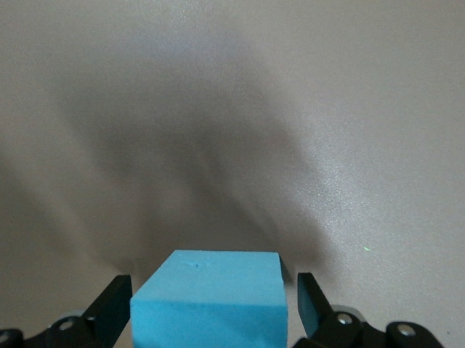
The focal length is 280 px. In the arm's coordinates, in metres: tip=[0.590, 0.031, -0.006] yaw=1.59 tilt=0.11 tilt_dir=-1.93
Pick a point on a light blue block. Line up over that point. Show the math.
Light blue block: pixel (210, 293)
Going straight down, the gripper lands at: (215, 277)
Offset right in the image ≈ 0.006 m
Offset up in the image ≈ 0.018 m (measured parallel to the ground, though from here the point appears below the landing spot)
Image right, in the arm's axes = (cos(yaw), sin(yaw)) = (cos(1.59), sin(1.59)) = (-0.019, 1.000)
Image up, in the arm's axes = (-sin(yaw), cos(yaw)) = (-1.000, -0.019)
Move = offset right · image right + offset up · image up = 0.006 · (-0.019, 1.000) + 0.018 · (-1.000, -0.019) = (-0.018, 0.006) m
Goal = tip + move = (0.590, 0.031) + (-0.018, 0.006) = (0.572, 0.037) m
Distance to move = √((-0.018)² + 0.006²) = 0.019 m
Lined up to begin with (within 0.02 m)? 0.019 < 0.02, so yes
